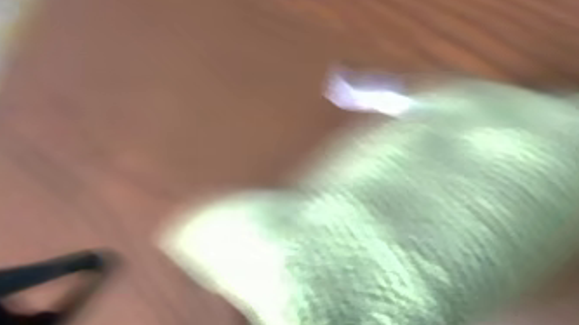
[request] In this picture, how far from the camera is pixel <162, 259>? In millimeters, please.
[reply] roughly 464 millimeters
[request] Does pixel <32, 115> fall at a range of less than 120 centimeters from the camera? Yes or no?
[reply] yes
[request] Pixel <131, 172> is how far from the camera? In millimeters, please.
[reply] roughly 519 millimeters
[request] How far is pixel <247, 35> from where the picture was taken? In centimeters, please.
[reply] roughly 47.2 centimeters
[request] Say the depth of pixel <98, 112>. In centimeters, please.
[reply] roughly 57.6 centimeters
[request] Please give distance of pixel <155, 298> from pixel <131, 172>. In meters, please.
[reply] roughly 0.121 meters
